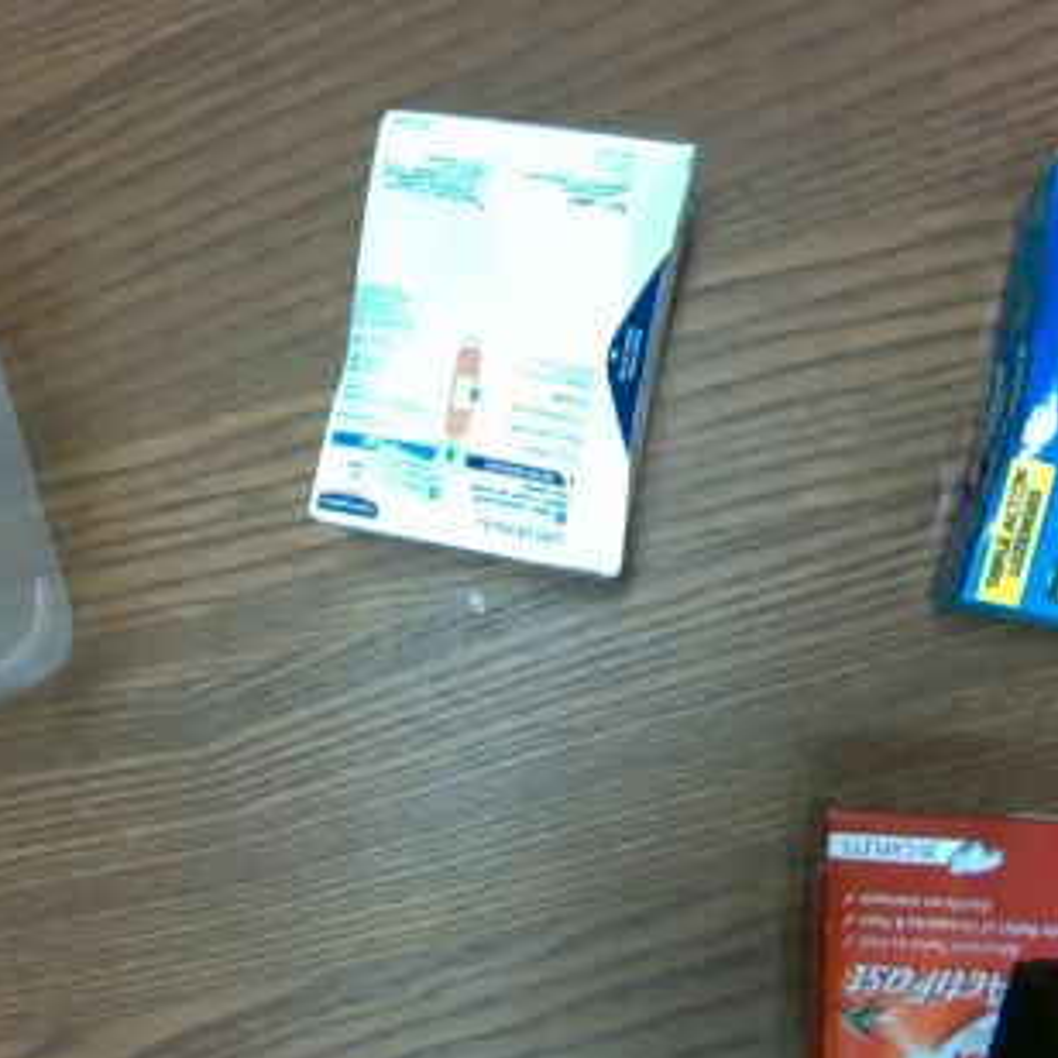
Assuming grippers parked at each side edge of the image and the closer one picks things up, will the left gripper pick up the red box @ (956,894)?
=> no
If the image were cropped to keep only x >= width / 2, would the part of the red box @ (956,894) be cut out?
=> no
